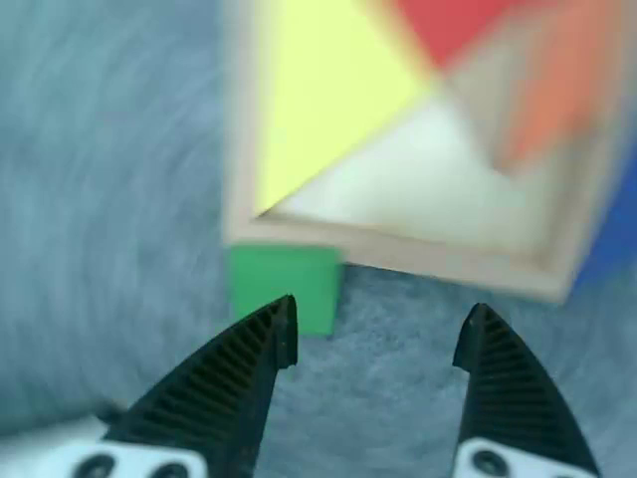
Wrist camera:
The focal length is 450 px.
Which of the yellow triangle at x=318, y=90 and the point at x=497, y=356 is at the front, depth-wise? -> The point at x=497, y=356.
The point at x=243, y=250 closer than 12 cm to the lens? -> No.
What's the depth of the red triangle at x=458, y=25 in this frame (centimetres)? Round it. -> 14 cm.
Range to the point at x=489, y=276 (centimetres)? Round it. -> 17 cm.
